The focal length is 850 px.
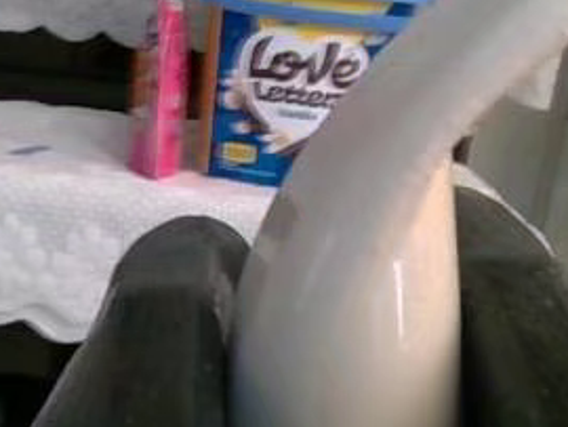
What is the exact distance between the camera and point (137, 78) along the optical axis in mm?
677

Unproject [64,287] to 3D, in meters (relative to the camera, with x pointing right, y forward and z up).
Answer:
(-0.164, 0.611, -0.055)

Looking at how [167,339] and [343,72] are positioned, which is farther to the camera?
[343,72]

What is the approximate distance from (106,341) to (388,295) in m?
0.022

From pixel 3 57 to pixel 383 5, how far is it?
42.7cm

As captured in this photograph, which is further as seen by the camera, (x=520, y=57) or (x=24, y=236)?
(x=24, y=236)

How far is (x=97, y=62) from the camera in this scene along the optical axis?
2.829 ft

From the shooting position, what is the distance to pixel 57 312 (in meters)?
0.613

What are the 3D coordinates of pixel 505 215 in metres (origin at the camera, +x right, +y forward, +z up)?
(0.020, 0.079, 0.000)

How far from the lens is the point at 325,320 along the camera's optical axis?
62 mm

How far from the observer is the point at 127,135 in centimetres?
76.2

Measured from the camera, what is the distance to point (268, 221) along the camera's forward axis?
0.067 m

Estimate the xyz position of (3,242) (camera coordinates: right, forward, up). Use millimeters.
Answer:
(-209, 606, -22)

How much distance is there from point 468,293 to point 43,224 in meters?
0.570

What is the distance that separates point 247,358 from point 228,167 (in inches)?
24.44

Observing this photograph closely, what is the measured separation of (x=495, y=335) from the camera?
0.215 feet

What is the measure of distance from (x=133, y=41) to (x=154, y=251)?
0.811m

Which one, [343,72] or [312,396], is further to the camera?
[343,72]

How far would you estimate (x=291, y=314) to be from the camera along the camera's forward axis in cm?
6.3

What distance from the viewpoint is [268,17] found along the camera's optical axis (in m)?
0.645

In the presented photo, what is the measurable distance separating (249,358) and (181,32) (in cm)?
61.4
